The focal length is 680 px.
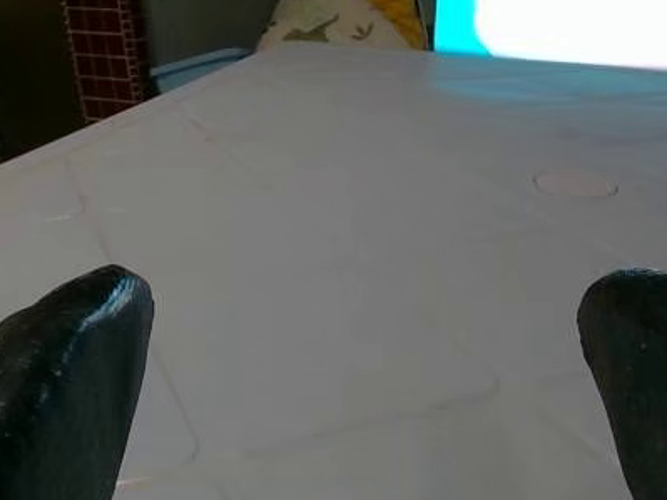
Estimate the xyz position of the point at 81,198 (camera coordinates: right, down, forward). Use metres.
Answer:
(-0.160, -0.033, 0.424)

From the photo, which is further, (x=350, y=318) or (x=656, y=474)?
(x=350, y=318)

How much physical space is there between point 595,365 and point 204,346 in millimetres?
198

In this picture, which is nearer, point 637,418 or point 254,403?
point 637,418

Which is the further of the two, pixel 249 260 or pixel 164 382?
pixel 249 260

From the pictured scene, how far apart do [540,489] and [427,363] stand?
0.070 meters

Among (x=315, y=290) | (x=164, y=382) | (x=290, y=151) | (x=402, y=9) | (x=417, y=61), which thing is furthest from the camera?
(x=402, y=9)

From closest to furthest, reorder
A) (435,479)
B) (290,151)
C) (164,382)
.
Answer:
(435,479) → (164,382) → (290,151)

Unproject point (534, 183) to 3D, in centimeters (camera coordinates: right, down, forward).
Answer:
(12.6, -4.2, 43.2)

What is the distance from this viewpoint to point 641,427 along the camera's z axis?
0.284 feet

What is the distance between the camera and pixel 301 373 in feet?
0.850

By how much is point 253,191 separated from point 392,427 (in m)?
0.230

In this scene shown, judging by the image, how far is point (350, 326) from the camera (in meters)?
0.287

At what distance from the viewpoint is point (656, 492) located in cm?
8.3

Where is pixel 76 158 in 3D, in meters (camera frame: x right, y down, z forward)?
(-0.190, -0.067, 0.493)

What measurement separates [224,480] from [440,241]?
19.0 cm

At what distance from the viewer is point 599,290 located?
100mm

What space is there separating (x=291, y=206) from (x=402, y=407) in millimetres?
190

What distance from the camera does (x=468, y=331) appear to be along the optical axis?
283 mm

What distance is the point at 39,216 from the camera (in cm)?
39.8

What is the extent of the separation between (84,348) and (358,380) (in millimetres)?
188

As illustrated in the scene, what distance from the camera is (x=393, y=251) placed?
0.350 meters

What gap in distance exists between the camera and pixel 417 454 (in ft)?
0.722
